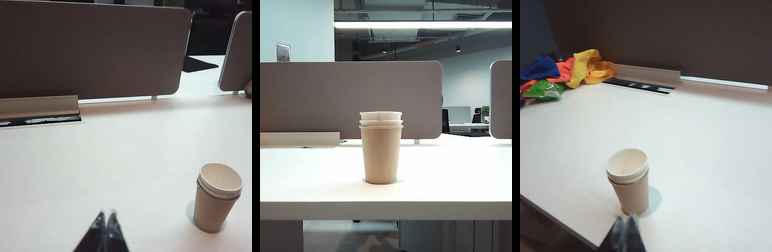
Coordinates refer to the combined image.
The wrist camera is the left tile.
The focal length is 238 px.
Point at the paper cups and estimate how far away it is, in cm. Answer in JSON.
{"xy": [216, 198], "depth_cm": 40.4}
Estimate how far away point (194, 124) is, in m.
0.83
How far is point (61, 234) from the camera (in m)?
0.43
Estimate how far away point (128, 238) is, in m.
0.43
